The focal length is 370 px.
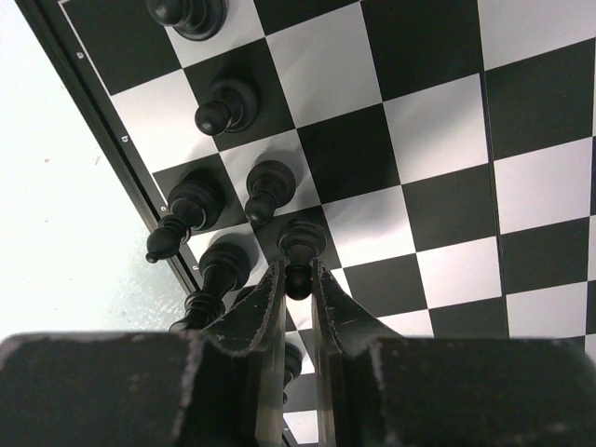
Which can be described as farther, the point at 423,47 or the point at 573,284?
the point at 573,284

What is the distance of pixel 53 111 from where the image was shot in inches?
6.98

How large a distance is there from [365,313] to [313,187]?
7.9 centimetres

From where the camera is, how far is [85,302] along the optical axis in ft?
0.787

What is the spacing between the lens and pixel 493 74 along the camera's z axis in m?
0.130

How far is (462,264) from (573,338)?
0.251 feet

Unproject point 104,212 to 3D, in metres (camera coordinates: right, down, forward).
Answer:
(-0.111, -0.007, 0.203)

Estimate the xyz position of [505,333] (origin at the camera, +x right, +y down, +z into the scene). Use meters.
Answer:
(0.106, 0.056, 0.188)

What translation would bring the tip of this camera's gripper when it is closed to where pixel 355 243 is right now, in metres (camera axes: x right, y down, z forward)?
(0.026, -0.008, 0.021)

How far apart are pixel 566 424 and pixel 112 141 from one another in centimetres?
17.5

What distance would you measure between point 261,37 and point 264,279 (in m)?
0.088

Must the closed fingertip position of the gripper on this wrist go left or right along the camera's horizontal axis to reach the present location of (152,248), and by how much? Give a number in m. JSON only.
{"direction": "left", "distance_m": 0.053}

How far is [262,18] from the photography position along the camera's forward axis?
0.130 m

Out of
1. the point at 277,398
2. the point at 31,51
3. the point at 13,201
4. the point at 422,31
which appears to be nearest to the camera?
the point at 277,398

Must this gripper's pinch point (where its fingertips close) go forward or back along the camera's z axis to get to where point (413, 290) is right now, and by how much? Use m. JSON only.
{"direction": "forward", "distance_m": 0.031}

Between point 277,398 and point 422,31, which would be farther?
point 422,31

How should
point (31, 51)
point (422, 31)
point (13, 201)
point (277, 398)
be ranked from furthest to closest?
point (13, 201), point (31, 51), point (422, 31), point (277, 398)

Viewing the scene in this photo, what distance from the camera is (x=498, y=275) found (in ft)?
0.560

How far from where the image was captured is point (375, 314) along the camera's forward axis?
0.190 m

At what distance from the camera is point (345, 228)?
6.58 inches

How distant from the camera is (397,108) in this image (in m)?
0.140

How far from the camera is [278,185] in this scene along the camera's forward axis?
0.490 ft

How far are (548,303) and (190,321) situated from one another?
0.167 metres

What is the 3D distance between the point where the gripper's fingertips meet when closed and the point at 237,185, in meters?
0.046

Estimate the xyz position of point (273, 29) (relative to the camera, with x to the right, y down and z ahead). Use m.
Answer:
(-0.010, -0.071, 0.131)

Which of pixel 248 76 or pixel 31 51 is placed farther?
pixel 31 51

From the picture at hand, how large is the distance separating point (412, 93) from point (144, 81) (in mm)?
105
